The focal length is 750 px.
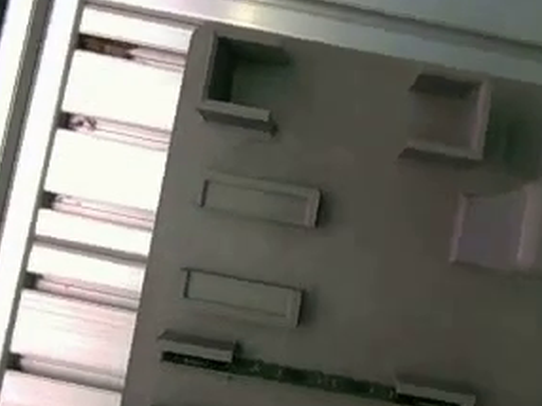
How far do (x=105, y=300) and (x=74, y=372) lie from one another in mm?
38

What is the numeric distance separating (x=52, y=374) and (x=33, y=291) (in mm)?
42

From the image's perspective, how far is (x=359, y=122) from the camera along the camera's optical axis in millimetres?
357

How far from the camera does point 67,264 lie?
1.223 feet

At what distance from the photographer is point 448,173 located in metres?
0.354

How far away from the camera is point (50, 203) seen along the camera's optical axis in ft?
1.239

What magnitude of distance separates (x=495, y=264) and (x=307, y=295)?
0.356 ft

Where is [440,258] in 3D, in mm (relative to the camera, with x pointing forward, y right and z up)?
(354, 81, -27)

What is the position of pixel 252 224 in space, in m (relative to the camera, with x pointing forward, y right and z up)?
(0.358, -0.008, -0.010)

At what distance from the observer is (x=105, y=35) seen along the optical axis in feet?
1.224

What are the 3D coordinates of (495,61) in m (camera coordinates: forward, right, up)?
(0.362, 0.111, 0.070)

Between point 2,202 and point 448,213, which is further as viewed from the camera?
point 2,202

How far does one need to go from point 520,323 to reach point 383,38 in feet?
0.501

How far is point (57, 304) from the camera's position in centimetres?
37.2

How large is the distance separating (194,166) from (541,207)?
0.185 metres

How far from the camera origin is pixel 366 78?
0.358 meters

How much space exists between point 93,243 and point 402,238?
5.90 inches

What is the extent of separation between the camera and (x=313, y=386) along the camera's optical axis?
349 millimetres

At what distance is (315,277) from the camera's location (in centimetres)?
35.6
